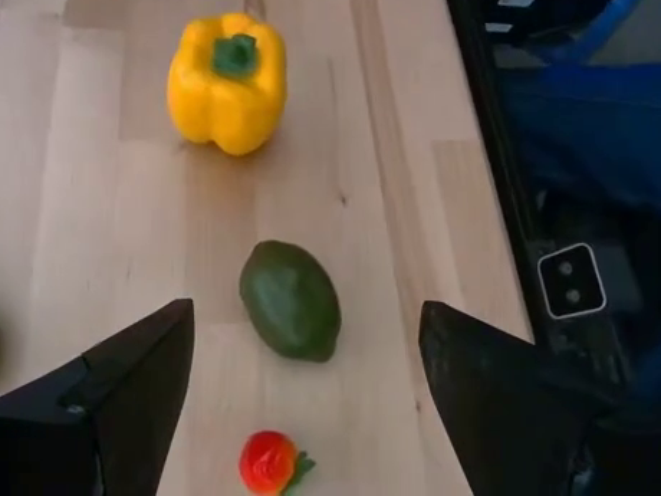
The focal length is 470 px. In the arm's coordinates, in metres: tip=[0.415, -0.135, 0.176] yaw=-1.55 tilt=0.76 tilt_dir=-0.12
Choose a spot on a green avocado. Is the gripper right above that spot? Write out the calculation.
Green avocado: pixel (290, 301)
Going straight down, the gripper lands at: (243, 394)
Error right in the picture: about 0.021 m
Error up in the picture: about 0.045 m
Picture right, in the arm's axes = (cos(yaw), sin(yaw)) = (cos(-1.55), sin(-1.55)) = (0.021, -1.000)
Picture up, in the arm's axes = (-sin(yaw), cos(yaw)) = (1.000, 0.021)
Move = error right * picture right + error up * picture up = 0.021 * (0.021, -1.000) + 0.045 * (1.000, 0.021) = (0.045, -0.020) m
New position = tip + move = (0.415, -0.135) + (0.045, -0.020) = (0.460, -0.155) m
Length of the move = sqrt(0.045^2 + (-0.020)^2) = 0.049 m
Lined up (within 0.02 m)? 0.049 >= 0.02, so no
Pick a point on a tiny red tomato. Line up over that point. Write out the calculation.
Tiny red tomato: pixel (269, 462)
Going straight down, the gripper lands at: (243, 394)
Error right in the picture: about 0.011 m
Error up in the picture: about -0.035 m
Picture right, in the arm's axes = (cos(yaw), sin(yaw)) = (cos(-1.55), sin(-1.55)) = (0.021, -1.000)
Picture up, in the arm's axes = (-sin(yaw), cos(yaw)) = (1.000, 0.021)
Move = error right * picture right + error up * picture up = 0.011 * (0.021, -1.000) + (-0.035) * (1.000, 0.021) = (-0.035, -0.012) m
New position = tip + move = (0.415, -0.135) + (-0.035, -0.012) = (0.380, -0.147) m
Length of the move = sqrt((-0.035)^2 + (-0.012)^2) = 0.037 m
Lined up before the move (within 0.02 m)? 0.037 >= 0.02, so no
